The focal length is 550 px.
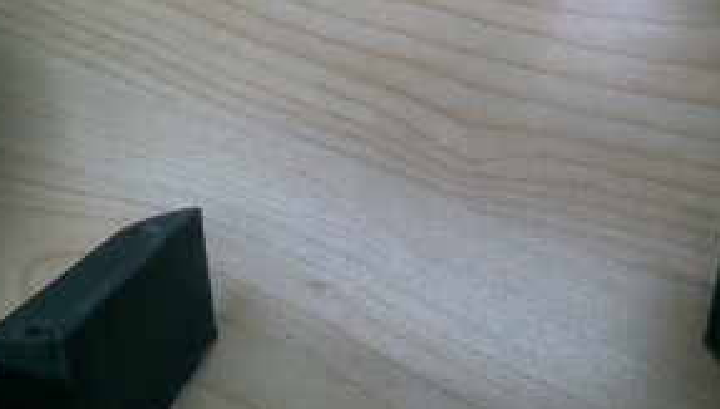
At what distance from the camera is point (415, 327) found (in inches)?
3.82

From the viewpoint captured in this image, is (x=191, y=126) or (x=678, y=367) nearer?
(x=678, y=367)

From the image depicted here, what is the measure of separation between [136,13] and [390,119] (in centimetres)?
7.0

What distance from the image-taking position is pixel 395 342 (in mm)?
96

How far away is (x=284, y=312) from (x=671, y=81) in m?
0.097

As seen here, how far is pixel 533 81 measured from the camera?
0.388 feet

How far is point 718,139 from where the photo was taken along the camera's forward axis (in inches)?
4.23

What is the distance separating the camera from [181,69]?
0.422ft

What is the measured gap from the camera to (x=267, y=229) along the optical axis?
108 millimetres

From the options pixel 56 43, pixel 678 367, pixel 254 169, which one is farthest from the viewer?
pixel 56 43

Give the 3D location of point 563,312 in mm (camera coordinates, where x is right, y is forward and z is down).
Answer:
(37, 95, 19)

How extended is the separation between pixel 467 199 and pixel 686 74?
0.197 ft

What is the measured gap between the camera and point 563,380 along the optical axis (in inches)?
3.55

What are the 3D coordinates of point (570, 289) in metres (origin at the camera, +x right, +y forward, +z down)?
(0.039, 0.097, 0.016)

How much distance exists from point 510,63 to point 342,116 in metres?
0.040

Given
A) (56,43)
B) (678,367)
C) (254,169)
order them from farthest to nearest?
1. (56,43)
2. (254,169)
3. (678,367)

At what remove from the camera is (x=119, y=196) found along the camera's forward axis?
0.377 feet

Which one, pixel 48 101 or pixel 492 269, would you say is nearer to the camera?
pixel 492 269

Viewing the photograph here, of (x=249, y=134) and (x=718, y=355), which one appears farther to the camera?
(x=249, y=134)

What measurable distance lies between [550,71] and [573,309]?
55 millimetres

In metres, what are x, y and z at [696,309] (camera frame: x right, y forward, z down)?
(0.061, 0.093, 0.019)

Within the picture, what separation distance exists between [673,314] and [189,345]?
0.082m

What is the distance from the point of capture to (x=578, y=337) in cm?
9.3
